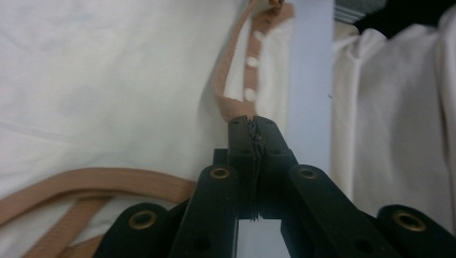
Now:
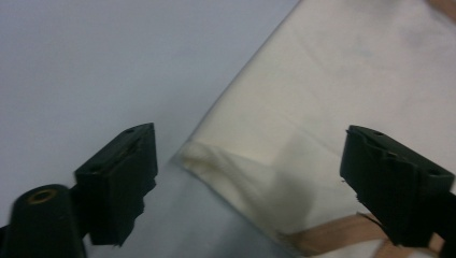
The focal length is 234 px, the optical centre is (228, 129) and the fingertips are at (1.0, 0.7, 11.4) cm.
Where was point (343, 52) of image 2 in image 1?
[53, 21]
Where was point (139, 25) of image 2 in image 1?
out of view
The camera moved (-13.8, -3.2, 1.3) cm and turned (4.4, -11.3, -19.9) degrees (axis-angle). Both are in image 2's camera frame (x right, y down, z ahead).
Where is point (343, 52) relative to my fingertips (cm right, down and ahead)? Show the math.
In image 1: (53, 21)
Lens distortion: small
Without the rotation = (53, 21) rotated by (-4.4, 11.3, 19.9) degrees = (157, 13)
Parallax in x = 157 - 343 = -186 px
Pixels from centre = 157 - 228 = -71 px
Depth = (focal length * move right - pixels from centre * move ahead) / parallax = (234 * (-13.8) - (-71) * 1.3) / (-186) = (-3229.2 - (-92.3)) / (-186) = -3136.9 / (-186) = 16.9 cm
Right of the camera = (x - centre x) * depth / focal length = (343 - 228) * 16.9 / 234 = 8.3 cm
Down from the camera = (y - centre y) * depth / focal length = (52 - 129) * 16.9 / 234 = -5.6 cm
From the fingertips = (right, down, depth) - fingertips = (8.3, -5.6, 16.9) - (1.0, 0.7, 11.4) = (7.3, -6.3, 5.5) cm
Between the fingers? no
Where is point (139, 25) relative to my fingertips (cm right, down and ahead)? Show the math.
In image 1: out of view, so can't triangulate
Depth ≈ 17.1 cm
Right of the camera = (x - centre x) * depth / focal length = (139 - 228) * 17.1 / 234 = -6.5 cm
Down from the camera = (y - centre y) * depth / focal length = (25 - 129) * 17.1 / 234 = -7.6 cm
From the fingertips = (right, down, depth) - fingertips = (-6.5, -7.6, 17.1) - (1.0, 0.7, 11.4) = (-7.5, -8.3, 5.7) cm
Between the fingers? no
